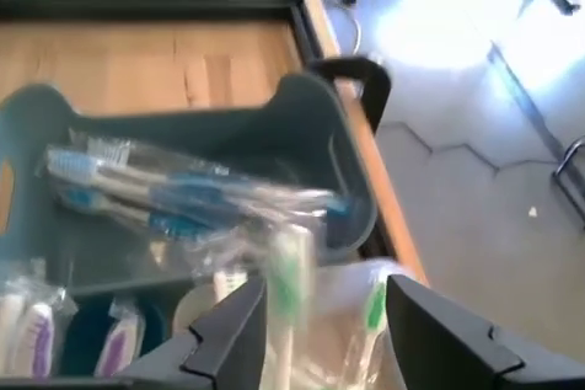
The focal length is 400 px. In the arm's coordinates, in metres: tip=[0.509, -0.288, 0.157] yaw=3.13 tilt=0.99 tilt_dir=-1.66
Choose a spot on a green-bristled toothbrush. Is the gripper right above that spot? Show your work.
Green-bristled toothbrush: at (296, 263)
Spot straight below the gripper: (292, 383)
Error right in the image ≈ -0.001 m
Error up in the image ≈ 0.050 m
Image right, in the arm's axes = (cos(yaw), sin(yaw)) = (cos(3.13), sin(3.13)) = (-1.000, 0.012)
Image up, in the arm's axes = (-sin(yaw), cos(yaw)) = (-0.012, -1.000)
Move = error right × image right + error up × image up = -0.001 × (-1.000, 0.012) + 0.050 × (-0.012, -1.000) = (0.000, -0.050) m
New position = tip + move = (0.509, -0.288) + (0.000, -0.050) = (0.509, -0.338) m
Length of the move = √(0.000² + (-0.050)²) = 0.050 m
Lined up (within 0.02 m)? 0.050 ≥ 0.02, so no
